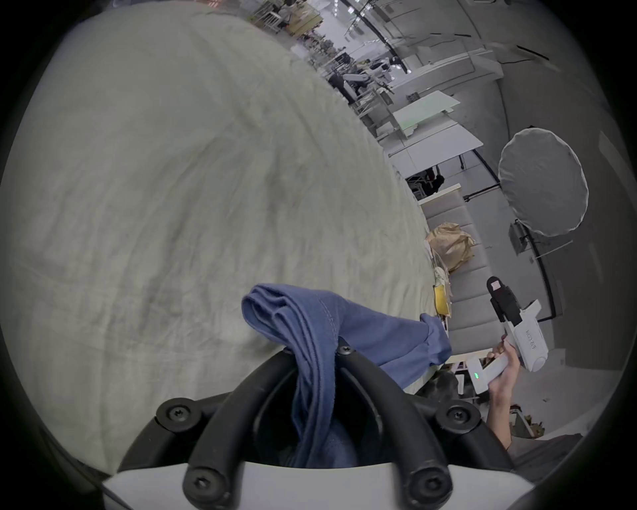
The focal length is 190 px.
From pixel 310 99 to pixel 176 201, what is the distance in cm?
43.1

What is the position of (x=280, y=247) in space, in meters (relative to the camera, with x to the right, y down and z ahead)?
(-0.037, -0.008, 0.179)

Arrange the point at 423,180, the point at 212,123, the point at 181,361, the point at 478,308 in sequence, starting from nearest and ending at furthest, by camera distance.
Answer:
the point at 181,361 → the point at 212,123 → the point at 478,308 → the point at 423,180

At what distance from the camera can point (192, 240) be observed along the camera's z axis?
117 millimetres

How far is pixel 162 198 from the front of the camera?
0.103 metres

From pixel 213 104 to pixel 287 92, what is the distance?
216 mm

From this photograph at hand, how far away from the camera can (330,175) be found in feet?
1.000

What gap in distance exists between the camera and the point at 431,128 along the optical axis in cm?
272.9

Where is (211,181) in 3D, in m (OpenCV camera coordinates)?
(-0.092, -0.064, 0.137)

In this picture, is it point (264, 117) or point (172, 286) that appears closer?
point (172, 286)

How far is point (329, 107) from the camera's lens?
44.6cm

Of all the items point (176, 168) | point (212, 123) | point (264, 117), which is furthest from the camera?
point (264, 117)

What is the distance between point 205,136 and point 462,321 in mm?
1305

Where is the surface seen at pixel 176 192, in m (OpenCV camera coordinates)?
(-0.108, -0.048, 0.113)

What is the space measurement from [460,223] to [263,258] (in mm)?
1366

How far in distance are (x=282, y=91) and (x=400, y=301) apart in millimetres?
510

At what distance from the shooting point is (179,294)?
0.102 metres

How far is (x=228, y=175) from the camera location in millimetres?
149

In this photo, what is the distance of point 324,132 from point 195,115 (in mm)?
285

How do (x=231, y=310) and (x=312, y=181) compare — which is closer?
(x=231, y=310)

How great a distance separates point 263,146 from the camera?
19.7 cm

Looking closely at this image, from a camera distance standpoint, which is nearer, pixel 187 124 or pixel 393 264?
pixel 187 124

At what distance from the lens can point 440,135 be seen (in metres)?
2.486
